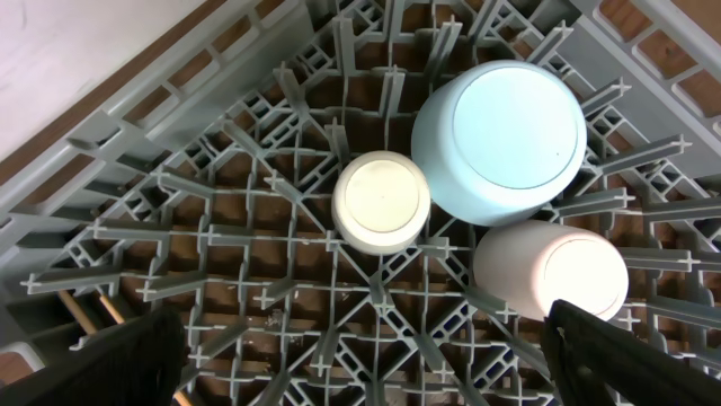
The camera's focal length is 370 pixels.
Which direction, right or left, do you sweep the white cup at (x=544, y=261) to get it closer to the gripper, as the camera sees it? Left.
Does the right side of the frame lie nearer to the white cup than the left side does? Yes.
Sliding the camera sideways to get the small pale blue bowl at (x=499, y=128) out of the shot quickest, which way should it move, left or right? Left.
